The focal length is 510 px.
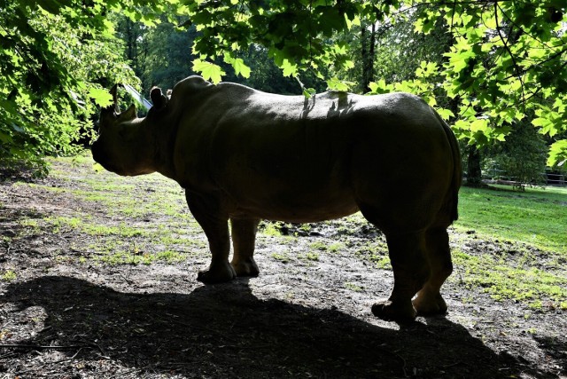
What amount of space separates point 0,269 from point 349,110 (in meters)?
3.85

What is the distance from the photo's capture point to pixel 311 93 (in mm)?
4715

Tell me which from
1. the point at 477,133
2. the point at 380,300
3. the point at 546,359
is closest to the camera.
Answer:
the point at 546,359

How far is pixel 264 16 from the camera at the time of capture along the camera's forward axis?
3.92 metres

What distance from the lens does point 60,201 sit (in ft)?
31.8

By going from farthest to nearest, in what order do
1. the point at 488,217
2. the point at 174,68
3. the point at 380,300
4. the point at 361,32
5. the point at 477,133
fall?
the point at 174,68 > the point at 361,32 > the point at 488,217 > the point at 477,133 > the point at 380,300

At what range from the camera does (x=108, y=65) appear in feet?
30.0

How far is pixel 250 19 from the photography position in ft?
12.7

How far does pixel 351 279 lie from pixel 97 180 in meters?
9.96

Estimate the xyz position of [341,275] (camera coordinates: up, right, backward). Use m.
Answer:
(-0.99, 0.67, -5.92)

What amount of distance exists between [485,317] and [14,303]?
4.18m

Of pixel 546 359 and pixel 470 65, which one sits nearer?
pixel 546 359

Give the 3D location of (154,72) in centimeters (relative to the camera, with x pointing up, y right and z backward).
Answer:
(1170, -1290, -5122)

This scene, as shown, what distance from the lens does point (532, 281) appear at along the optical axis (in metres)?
6.19

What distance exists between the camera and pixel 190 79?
5.58 m

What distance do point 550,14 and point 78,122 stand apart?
744 centimetres

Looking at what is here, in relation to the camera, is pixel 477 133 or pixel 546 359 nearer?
pixel 546 359

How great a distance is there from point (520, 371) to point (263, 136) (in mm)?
2730

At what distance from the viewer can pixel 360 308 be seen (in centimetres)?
478

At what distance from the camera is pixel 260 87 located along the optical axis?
47.1 m

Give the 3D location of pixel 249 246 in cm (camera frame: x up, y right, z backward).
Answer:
(-63, -38, -571)

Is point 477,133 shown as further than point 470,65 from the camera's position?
Yes

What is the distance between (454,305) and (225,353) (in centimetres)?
257
